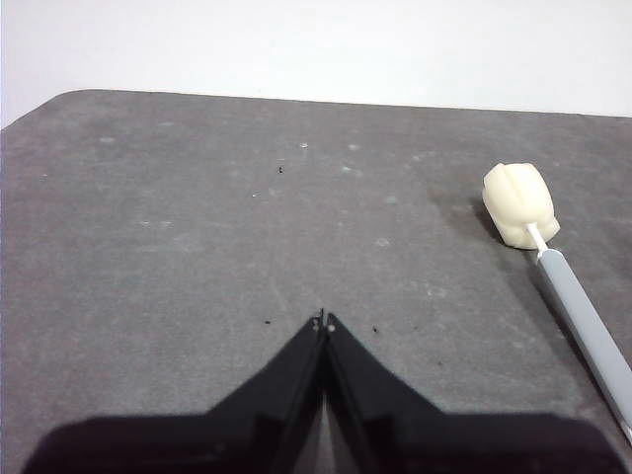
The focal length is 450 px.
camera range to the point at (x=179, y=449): 0.053 m
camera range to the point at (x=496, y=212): 0.400 m
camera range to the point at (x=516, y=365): 0.280 m
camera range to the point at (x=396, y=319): 0.307 m
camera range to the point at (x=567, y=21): 0.682 m
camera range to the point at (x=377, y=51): 0.692 m
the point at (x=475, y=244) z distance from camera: 0.399 m
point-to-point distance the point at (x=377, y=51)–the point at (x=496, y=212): 0.400 m
